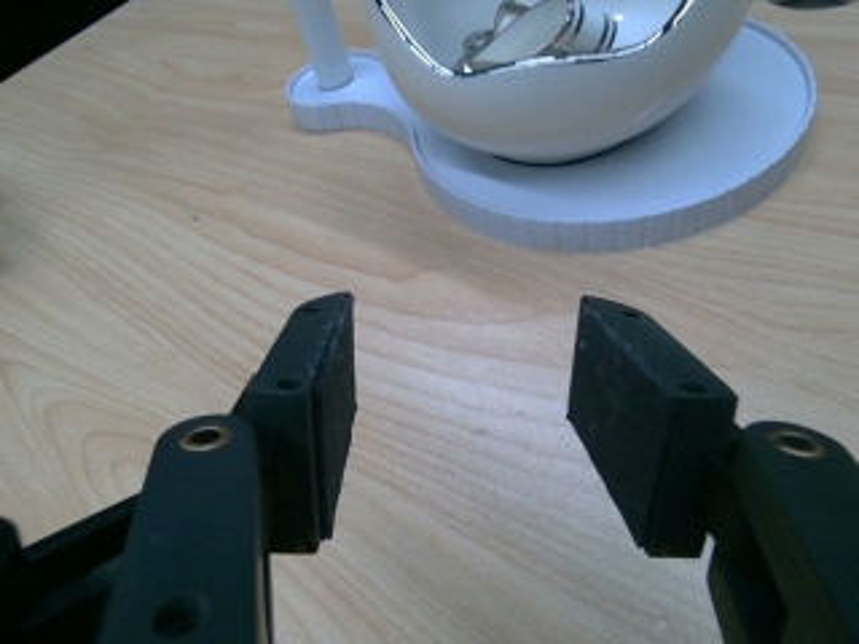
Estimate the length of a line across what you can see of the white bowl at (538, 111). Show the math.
Physical size ≈ 10.6 cm
Edges: (393, 81), (701, 81)
Size in the image = 701 − 393 = 308 px
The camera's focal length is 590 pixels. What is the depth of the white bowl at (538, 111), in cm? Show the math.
Distance = focal length × physical size / size in the image = 590 × 10.6 / 308 = 20.3 cm
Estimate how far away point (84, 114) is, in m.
0.409
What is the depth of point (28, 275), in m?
0.299
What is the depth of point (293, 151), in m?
0.315
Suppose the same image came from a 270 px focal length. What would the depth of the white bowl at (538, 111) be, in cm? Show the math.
Distance = focal length × physical size / size in the image = 270 × 10.6 / 308 = 9.3 cm
